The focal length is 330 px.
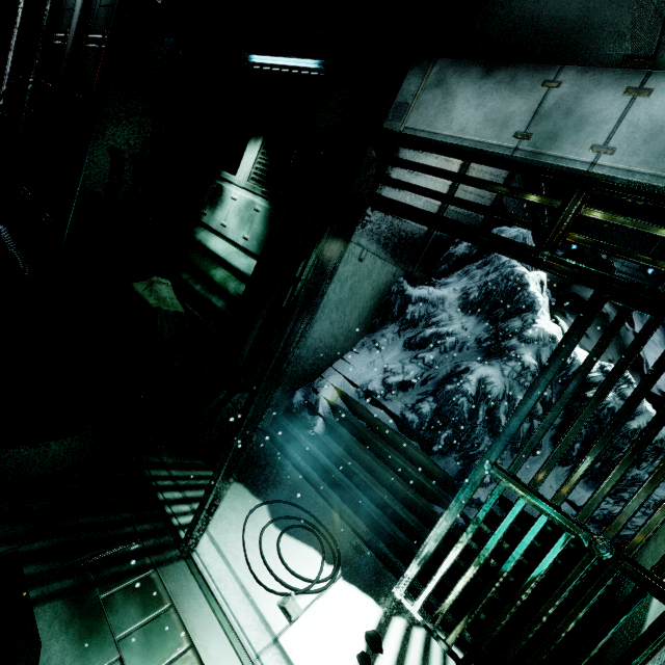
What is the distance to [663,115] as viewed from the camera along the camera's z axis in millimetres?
2061

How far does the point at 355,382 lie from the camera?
4.58 meters

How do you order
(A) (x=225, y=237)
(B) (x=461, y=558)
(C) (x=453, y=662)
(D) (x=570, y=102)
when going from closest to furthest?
(D) (x=570, y=102) → (C) (x=453, y=662) → (B) (x=461, y=558) → (A) (x=225, y=237)

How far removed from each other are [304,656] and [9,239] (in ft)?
27.5

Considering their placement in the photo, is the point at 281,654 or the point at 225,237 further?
the point at 225,237

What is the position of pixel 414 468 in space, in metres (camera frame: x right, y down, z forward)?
(0.93, 1.55, 3.80)

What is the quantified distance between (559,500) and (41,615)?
3217mm

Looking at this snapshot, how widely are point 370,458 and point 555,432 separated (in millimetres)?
2011

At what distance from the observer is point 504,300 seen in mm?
4203

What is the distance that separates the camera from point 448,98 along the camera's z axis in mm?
2846

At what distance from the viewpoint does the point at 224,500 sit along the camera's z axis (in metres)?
3.04

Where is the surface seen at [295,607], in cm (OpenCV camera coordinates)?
(-27, 204, 246)

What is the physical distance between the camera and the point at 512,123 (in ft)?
8.35

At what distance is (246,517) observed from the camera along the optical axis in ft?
9.68

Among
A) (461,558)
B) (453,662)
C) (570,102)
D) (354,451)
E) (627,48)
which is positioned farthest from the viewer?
(354,451)

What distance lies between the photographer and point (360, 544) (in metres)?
3.28

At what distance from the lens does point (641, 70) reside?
2135 mm

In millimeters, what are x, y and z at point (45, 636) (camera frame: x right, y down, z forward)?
(-1515, 1603, 1754)

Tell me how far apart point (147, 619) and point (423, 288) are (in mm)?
4684

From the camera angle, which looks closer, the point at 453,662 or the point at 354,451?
the point at 453,662

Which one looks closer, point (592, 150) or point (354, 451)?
point (592, 150)

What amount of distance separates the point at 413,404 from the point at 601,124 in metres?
3.10

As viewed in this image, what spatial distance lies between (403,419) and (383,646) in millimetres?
2141
